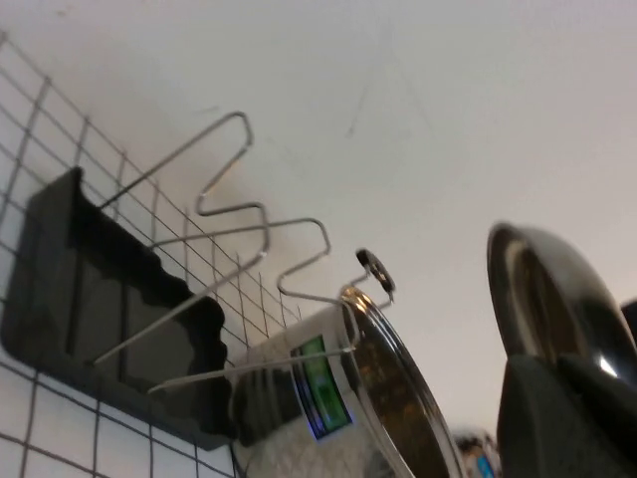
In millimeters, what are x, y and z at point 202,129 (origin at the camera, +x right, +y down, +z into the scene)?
(-124, -118, 631)

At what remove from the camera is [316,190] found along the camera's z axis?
0.716m

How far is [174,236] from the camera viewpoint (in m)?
0.588

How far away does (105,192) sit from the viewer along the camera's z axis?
50.4 centimetres

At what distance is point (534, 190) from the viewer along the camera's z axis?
769 mm

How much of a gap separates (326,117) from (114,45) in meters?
0.221

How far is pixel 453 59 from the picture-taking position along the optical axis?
61.9 cm

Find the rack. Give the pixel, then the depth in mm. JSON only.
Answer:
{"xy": [108, 299], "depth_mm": 433}

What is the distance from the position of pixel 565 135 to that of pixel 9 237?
60.3 centimetres

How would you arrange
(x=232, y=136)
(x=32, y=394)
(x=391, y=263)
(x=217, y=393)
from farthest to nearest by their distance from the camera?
(x=391, y=263)
(x=232, y=136)
(x=217, y=393)
(x=32, y=394)

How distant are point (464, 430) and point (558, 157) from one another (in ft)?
2.186

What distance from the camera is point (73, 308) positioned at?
393mm

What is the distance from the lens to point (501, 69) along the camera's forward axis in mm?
637

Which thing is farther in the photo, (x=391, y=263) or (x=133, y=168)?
(x=391, y=263)

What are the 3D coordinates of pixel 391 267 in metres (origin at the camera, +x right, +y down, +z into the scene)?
(0.101, 0.036, 0.839)

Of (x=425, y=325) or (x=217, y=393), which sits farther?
(x=425, y=325)

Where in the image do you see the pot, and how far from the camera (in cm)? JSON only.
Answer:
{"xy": [339, 398], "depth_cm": 45.8}

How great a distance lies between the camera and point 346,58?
1.965 feet

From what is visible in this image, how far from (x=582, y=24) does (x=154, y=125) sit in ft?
1.480
